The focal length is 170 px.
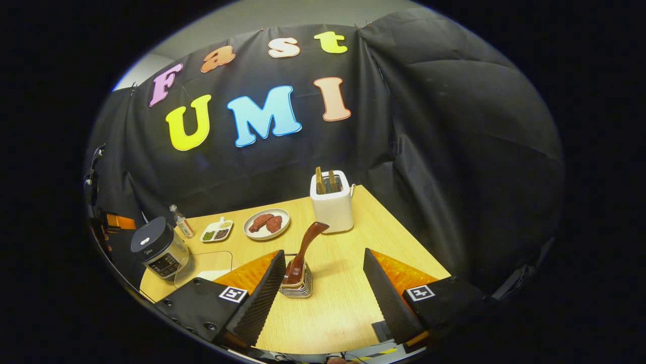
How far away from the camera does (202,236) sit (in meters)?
0.554

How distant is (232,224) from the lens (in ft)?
2.163

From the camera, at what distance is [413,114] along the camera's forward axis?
0.696 m

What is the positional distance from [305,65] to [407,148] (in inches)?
32.50

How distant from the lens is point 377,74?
2.500ft

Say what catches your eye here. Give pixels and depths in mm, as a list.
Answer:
- wooden spoon (303, 250): 308 mm
- chopstick holder (297, 286): 262 mm

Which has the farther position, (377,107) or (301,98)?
(377,107)

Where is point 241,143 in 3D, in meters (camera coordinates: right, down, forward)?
(-0.417, -0.245, 0.728)

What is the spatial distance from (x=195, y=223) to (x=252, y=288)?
0.979 m

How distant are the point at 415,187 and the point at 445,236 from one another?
367 mm

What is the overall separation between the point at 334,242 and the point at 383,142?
72.9 cm

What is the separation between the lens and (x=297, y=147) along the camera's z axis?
2.705ft

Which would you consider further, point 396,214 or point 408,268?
point 396,214

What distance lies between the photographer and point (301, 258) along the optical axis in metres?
0.308

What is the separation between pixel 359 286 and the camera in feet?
0.992

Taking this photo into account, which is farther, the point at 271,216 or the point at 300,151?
the point at 300,151

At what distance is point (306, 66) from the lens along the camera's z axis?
70.2cm

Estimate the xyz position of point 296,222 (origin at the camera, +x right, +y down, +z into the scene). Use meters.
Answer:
(-0.104, 0.164, 0.614)
